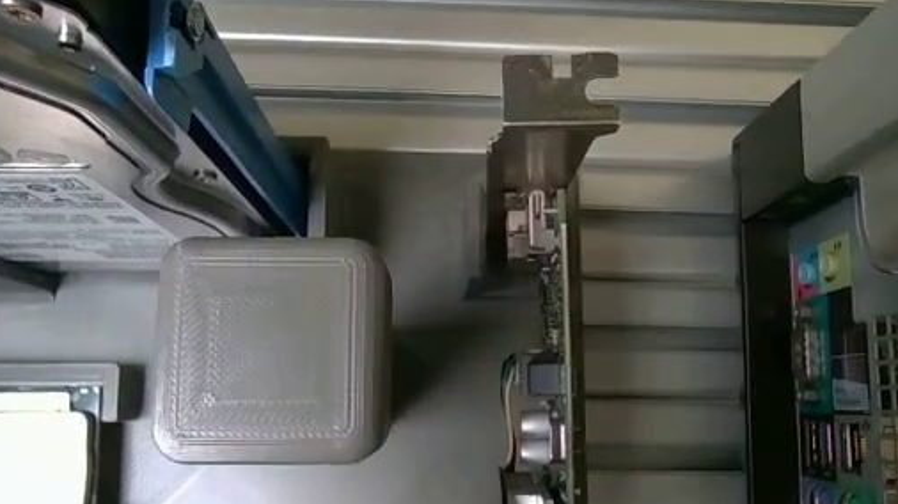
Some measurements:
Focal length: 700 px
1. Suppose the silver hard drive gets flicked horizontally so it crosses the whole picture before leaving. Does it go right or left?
right
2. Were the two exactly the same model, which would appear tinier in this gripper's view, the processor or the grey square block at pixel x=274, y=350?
the processor
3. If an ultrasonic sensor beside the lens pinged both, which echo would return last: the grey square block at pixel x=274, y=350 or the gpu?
the gpu
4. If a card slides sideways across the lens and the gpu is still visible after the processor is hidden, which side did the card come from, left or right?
left
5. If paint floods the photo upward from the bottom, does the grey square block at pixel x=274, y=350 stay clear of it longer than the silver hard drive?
no
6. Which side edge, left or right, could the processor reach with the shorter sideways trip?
left
